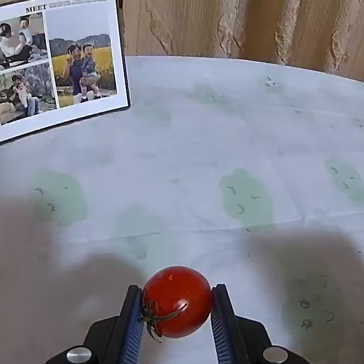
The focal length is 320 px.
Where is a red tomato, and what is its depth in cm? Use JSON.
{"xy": [176, 300], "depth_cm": 10.7}
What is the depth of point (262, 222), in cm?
24.0
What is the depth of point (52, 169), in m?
0.266
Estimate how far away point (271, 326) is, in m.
0.180
